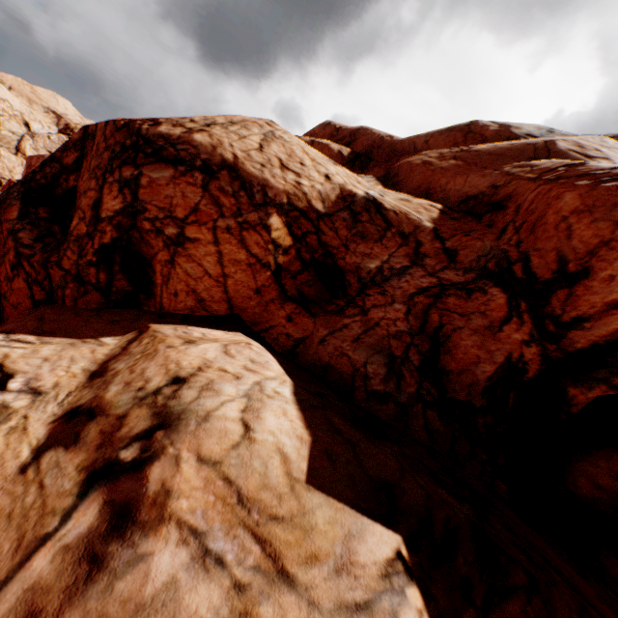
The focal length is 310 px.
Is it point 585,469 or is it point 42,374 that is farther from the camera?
point 585,469

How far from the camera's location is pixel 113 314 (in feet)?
27.2

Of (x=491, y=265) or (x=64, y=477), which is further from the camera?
(x=491, y=265)

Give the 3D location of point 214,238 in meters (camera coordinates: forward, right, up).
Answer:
(8.20, -2.50, 1.88)

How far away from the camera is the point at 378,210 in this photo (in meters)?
9.41

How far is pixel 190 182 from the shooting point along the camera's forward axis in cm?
841

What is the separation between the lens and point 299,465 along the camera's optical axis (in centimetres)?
431

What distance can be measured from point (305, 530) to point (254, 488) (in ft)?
2.61

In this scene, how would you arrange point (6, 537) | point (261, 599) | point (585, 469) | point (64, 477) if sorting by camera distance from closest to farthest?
point (261, 599)
point (6, 537)
point (64, 477)
point (585, 469)

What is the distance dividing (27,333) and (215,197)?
5419mm

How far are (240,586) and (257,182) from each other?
8.35 metres

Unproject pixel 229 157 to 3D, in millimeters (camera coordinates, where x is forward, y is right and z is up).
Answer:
(8594, -2216, 4203)

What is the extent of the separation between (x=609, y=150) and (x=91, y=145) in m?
18.7

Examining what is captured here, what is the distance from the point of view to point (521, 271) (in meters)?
7.96

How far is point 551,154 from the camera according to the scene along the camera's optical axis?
462 inches

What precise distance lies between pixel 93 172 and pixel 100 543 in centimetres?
936

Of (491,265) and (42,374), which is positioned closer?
(42,374)

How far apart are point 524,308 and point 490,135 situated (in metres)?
13.1

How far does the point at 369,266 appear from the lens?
8.90 m

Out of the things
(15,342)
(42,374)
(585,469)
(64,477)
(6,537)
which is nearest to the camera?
(6,537)

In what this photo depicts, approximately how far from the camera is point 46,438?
14.9 feet

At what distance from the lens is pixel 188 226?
8.23 metres

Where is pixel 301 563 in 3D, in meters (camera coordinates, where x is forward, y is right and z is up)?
(3.48, -0.08, -2.87)
